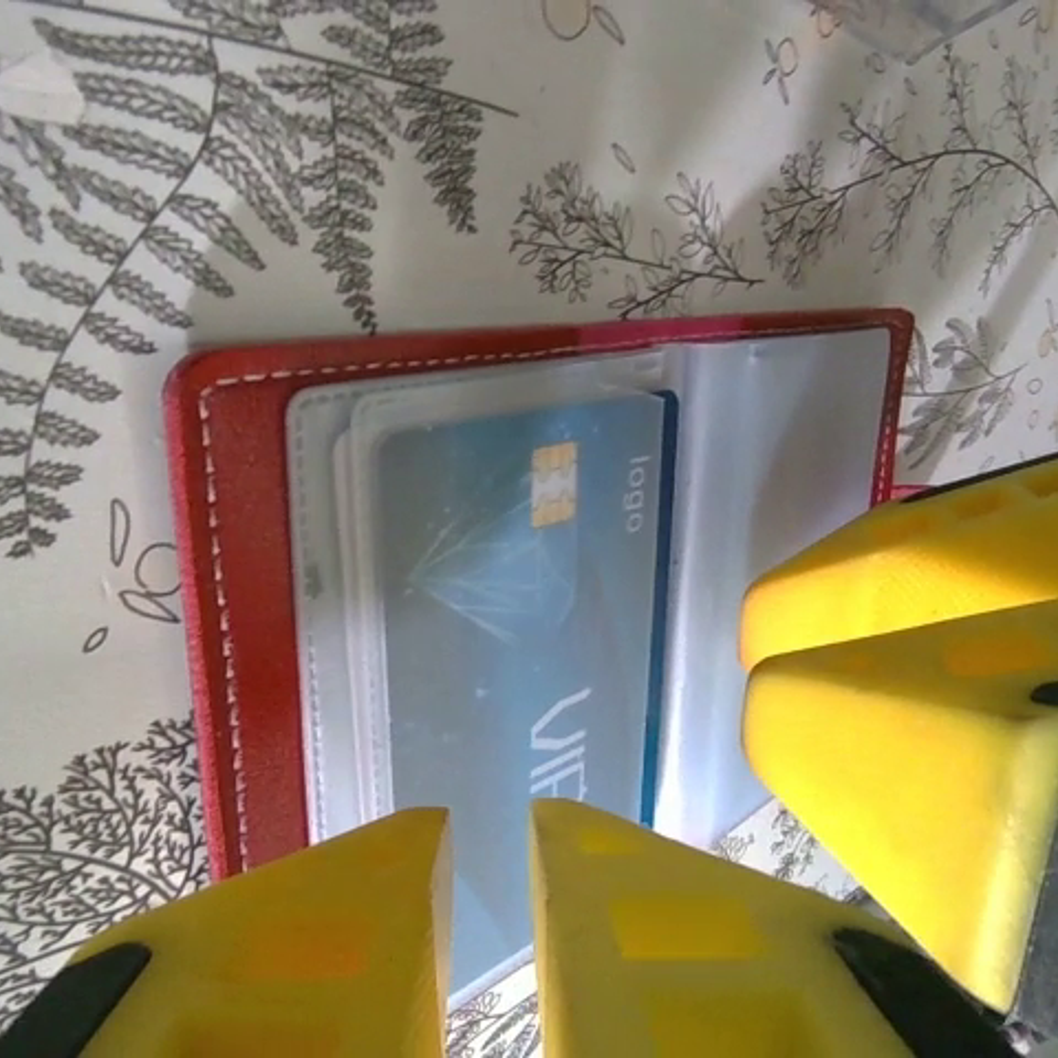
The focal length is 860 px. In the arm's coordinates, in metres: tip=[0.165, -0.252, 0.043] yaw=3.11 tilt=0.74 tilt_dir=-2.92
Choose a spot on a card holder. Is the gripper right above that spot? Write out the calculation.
Card holder: at (375, 490)
Going straight down, the gripper lands at: (359, 754)
Gap right in the image ≈ 0.004 m
Gap up in the image ≈ 0.035 m
Image right, in the arm's axes = (cos(yaw), sin(yaw)) = (cos(3.11), sin(3.11)) = (-1.000, 0.032)
Image up, in the arm's axes = (-sin(yaw), cos(yaw)) = (-0.032, -1.000)
Move = gap right × image right + gap up × image up = 0.004 × (-1.000, 0.032) + 0.035 × (-0.032, -1.000) = (-0.005, -0.035) m
New position = tip + move = (0.165, -0.252) + (-0.005, -0.035) = (0.160, -0.287) m
Length of the move = √((-0.005)² + (-0.035)²) = 0.035 m
Lined up (within 0.02 m)? 0.035 ≥ 0.02, so no
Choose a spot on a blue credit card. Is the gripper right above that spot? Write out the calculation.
Blue credit card: at (523, 523)
Going straight down, the gripper lands at: (359, 754)
Gap right in the image ≈ 0.028 m
Gap up in the image ≈ 0.026 m
Image right, in the arm's axes = (cos(yaw), sin(yaw)) = (cos(3.11), sin(3.11)) = (-1.000, 0.032)
Image up, in the arm's axes = (-sin(yaw), cos(yaw)) = (-0.032, -1.000)
Move = gap right × image right + gap up × image up = 0.028 × (-1.000, 0.032) + 0.026 × (-0.032, -1.000) = (-0.029, -0.025) m
New position = tip + move = (0.165, -0.252) + (-0.029, -0.025) = (0.136, -0.277) m
Length of the move = √((-0.029)² + (-0.025)²) = 0.038 m
Lined up (within 0.02 m)? 0.038 ≥ 0.02, so no
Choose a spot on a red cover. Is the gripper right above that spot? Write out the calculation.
Red cover: at (230, 395)
Going straight down, the gripper lands at: (359, 754)
Gap right in the image ≈ -0.014 m
Gap up in the image ≈ 0.048 m
Image right, in the arm's axes = (cos(yaw), sin(yaw)) = (cos(3.11), sin(3.11)) = (-1.000, 0.032)
Image up, in the arm's axes = (-sin(yaw), cos(yaw)) = (-0.032, -1.000)
Move = gap right × image right + gap up × image up = -0.014 × (-1.000, 0.032) + 0.048 × (-0.032, -1.000) = (0.012, -0.048) m
New position = tip + move = (0.165, -0.252) + (0.012, -0.048) = (0.177, -0.300) m
Length of the move = √(0.012² + (-0.048)²) = 0.049 m
Lined up (within 0.02 m)? 0.049 ≥ 0.02, so no
